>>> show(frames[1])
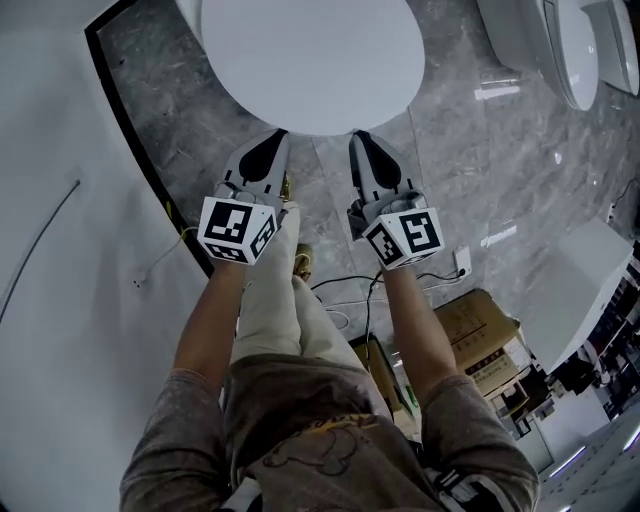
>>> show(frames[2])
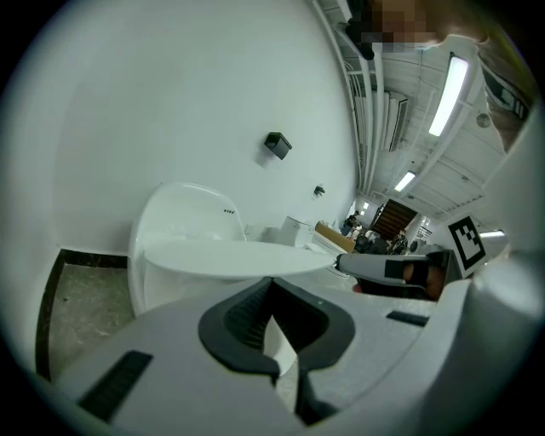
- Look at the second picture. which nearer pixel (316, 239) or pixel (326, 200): pixel (316, 239)
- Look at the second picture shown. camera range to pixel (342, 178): 8.2 feet
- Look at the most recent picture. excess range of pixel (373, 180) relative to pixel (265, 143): 9.6 feet
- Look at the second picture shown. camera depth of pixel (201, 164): 2.0 feet
